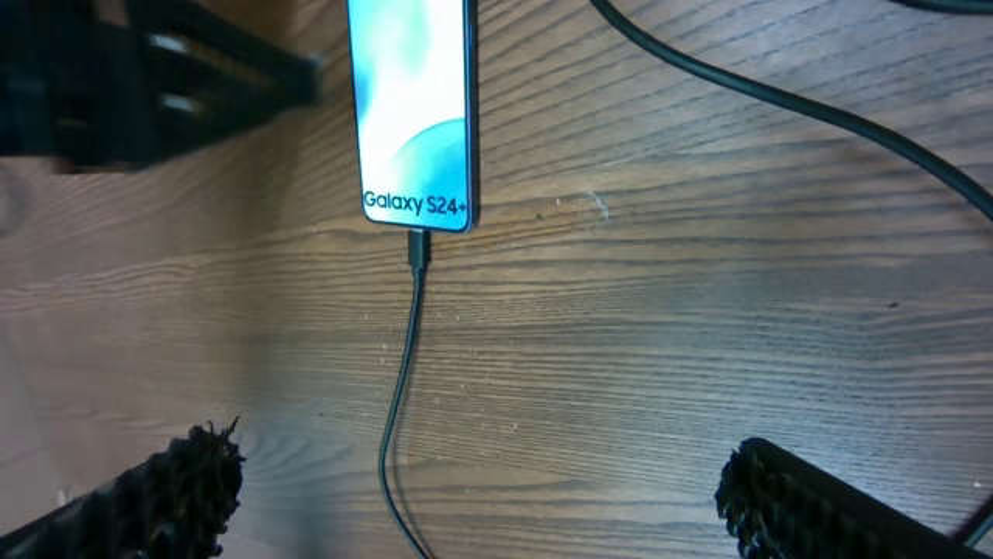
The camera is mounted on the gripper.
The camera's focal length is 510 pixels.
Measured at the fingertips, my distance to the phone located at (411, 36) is 9 in.
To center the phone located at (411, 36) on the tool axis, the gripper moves 2 in to the left and 3 in up.
